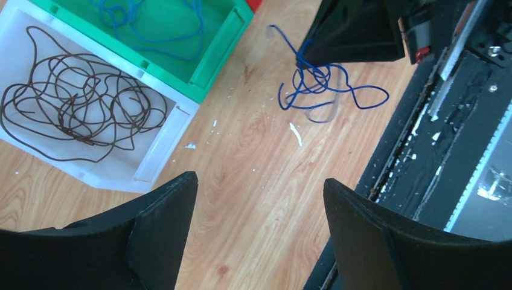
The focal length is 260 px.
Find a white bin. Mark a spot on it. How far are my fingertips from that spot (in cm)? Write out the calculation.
Where the fingertips would meet: pixel (259, 180), depth ≈ 14.9 cm
White bin: pixel (127, 172), depth ≈ 29.1 cm
Forward = object depth - fingertip depth = 29.1 - 14.9 = 14.2 cm
Right of the fingertips ≈ -14.9 cm
Down from the fingertips ≈ 0.9 cm
Distance = √(forward² + right² + down²) = √(14.2² + (-14.9)² + 0.9²) = 20.6 cm
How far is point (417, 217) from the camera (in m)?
0.37
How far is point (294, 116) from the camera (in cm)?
34.5
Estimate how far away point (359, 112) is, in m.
0.35
